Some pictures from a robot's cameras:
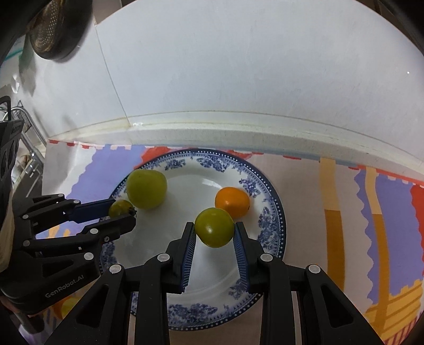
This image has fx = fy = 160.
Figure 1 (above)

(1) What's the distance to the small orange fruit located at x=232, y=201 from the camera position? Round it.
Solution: 0.16 metres.
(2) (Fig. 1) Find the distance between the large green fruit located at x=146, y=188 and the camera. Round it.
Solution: 0.16 metres.
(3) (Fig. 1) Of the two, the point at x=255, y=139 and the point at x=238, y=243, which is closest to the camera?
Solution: The point at x=238, y=243.
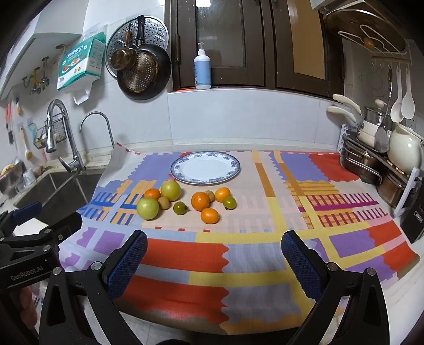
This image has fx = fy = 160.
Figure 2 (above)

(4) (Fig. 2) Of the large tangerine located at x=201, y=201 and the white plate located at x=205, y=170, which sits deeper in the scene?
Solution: The white plate.
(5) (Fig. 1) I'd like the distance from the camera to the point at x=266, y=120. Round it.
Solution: 0.19 metres.
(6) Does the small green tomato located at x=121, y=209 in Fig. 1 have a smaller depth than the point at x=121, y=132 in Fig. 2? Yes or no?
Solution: Yes.
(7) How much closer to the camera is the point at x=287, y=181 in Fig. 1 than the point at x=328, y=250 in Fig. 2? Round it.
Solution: 0.05 metres.
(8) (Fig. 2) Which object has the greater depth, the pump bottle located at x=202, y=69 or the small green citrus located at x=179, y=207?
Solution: The pump bottle.
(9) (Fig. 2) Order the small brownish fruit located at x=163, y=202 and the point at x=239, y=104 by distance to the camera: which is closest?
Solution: The small brownish fruit located at x=163, y=202.
